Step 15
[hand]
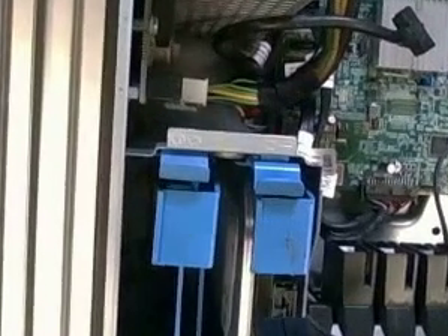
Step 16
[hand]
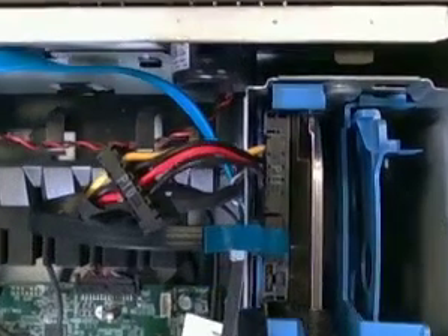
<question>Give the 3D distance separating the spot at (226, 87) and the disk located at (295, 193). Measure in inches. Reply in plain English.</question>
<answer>Looks like 2.1 inches.</answer>
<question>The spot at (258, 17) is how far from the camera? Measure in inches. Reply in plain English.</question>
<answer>That's 6.8 inches.</answer>
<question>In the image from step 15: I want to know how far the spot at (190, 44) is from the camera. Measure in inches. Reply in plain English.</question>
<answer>It's roughly 13.1 inches from the lens.</answer>
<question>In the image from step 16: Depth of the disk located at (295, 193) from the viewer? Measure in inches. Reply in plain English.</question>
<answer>Depth: 7.5 inches.</answer>
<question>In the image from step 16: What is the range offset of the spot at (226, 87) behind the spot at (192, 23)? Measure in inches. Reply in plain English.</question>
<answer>1.8 inches.</answer>
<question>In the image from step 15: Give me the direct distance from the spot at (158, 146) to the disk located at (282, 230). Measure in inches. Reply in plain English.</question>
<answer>Approximately 2.0 inches.</answer>
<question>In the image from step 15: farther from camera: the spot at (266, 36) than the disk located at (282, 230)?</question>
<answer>yes</answer>
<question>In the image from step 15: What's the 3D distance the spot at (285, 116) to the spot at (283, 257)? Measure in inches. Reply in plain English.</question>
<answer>Roughly 3.7 inches in a straight line.</answer>
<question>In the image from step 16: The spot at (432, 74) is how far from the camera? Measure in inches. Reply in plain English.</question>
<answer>Roughly 7.6 inches from the viewpoint.</answer>
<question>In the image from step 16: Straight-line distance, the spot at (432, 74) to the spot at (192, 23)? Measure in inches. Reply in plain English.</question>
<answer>Around 3.2 inches, point to point.</answer>
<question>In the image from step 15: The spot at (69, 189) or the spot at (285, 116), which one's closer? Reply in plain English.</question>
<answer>The spot at (285, 116) is the nearer one.</answer>
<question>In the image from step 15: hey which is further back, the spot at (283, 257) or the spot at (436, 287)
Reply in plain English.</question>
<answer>The spot at (436, 287) sits farther back.</answer>
